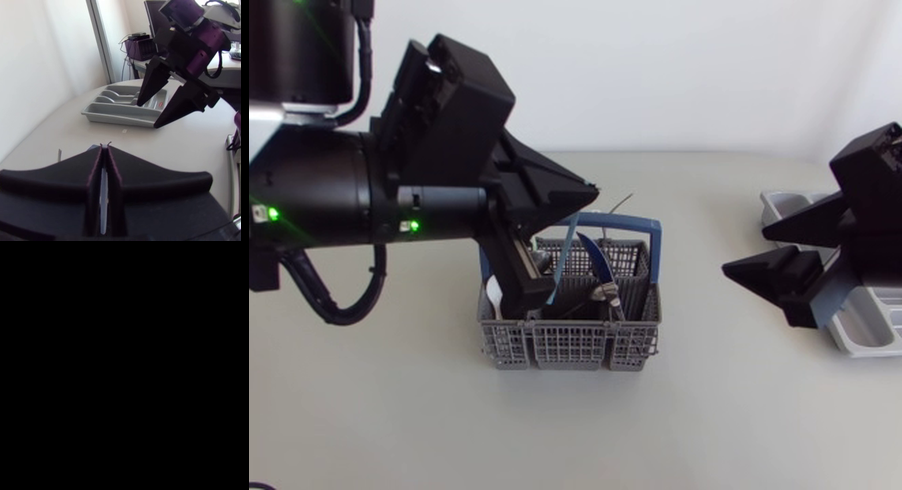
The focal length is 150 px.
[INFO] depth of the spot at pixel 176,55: 197 mm.
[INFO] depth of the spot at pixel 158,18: 991 mm.
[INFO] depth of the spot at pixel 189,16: 178 mm.
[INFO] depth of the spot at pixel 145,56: 1309 mm.
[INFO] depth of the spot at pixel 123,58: 1644 mm.
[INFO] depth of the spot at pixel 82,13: 973 mm.
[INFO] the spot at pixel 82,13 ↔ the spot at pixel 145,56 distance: 687 mm.
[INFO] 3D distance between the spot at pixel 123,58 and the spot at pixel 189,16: 1567 mm.
